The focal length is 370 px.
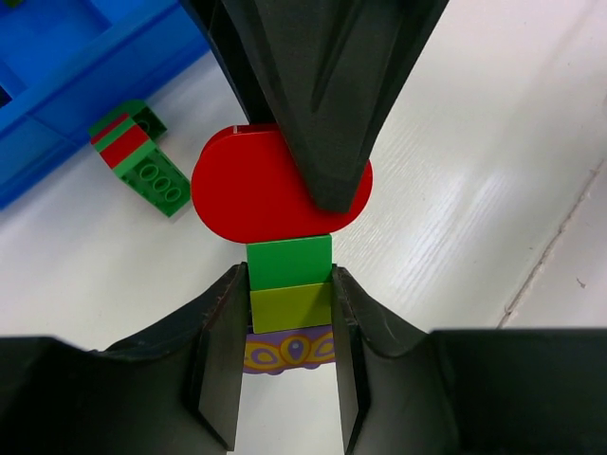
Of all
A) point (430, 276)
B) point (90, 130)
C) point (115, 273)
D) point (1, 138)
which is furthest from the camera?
point (430, 276)

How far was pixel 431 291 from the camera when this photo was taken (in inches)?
12.81

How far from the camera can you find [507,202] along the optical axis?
0.34 meters

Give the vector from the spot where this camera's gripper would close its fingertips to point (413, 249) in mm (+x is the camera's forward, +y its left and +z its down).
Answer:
(177, -100, 1)

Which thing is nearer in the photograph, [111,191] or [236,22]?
[236,22]

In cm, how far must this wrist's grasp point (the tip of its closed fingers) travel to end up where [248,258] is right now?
2.1

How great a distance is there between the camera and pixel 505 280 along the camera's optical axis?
0.33m

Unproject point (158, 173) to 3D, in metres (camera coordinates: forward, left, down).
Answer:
(0.256, 0.102, -0.037)

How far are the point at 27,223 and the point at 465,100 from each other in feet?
1.28

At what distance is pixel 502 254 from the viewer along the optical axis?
336 mm

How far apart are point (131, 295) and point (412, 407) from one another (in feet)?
0.97

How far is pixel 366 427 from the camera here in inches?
2.56

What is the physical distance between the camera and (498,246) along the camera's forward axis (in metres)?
0.34

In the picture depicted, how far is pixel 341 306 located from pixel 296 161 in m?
0.05

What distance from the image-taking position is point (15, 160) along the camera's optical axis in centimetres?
25.1

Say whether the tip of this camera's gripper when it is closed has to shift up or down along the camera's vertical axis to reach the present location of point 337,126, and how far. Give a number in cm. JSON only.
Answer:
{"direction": "up", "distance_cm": 5.0}

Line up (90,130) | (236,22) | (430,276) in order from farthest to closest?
(430,276) > (90,130) > (236,22)

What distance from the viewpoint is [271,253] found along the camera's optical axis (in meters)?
0.14

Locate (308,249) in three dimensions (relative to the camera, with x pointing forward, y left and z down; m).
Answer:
(0.137, -0.001, 0.008)

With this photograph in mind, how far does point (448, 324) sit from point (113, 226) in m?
0.29

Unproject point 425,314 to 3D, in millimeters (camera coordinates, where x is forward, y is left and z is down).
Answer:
(323, -103, 75)

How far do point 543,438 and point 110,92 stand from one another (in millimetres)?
305

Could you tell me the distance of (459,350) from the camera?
0.03 m

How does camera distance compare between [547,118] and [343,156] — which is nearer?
[343,156]

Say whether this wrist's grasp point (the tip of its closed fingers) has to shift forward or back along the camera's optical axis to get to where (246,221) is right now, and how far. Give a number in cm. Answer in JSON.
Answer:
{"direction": "back", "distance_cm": 1.9}

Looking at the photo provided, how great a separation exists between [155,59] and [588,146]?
0.40 m

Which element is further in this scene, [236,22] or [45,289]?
[45,289]
